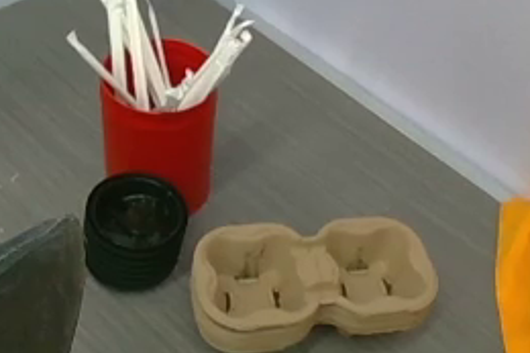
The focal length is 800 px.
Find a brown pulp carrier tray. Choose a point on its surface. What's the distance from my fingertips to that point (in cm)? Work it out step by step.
Where the fingertips would meet: pixel (312, 240), depth ≈ 14.9 cm
Brown pulp carrier tray: pixel (272, 282), depth ≈ 72.6 cm
Forward = object depth - fingertip depth = 72.6 - 14.9 = 57.7 cm
Right of the fingertips ≈ -4.7 cm
Down from the fingertips ≈ 10.8 cm
Straight-line distance = sqrt(forward^2 + right^2 + down^2) = sqrt(57.7^2 + (-4.7)^2 + 10.8^2) = 58.9 cm
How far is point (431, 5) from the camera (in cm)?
88.0
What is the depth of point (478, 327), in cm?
77.0
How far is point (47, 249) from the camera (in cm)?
13.0
